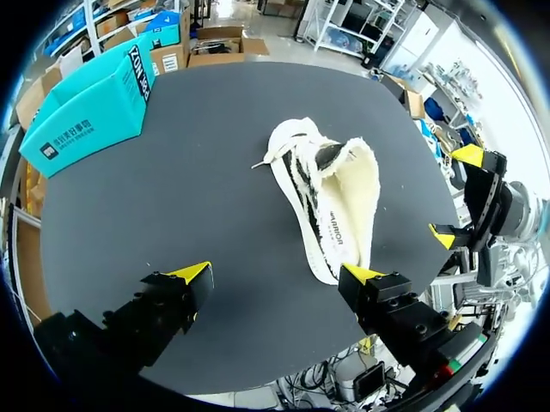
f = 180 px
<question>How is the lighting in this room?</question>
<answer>Bright, with washed-out areas at right.</answer>
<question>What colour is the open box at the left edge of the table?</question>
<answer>The box is turquoise.</answer>
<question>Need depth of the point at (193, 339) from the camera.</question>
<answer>17.3 centimeters</answer>
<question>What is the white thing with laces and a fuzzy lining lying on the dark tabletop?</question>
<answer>It is a shoe.</answer>
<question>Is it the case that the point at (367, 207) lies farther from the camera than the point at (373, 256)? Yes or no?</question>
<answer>No</answer>
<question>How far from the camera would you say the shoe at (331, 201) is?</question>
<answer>26.3 centimeters</answer>
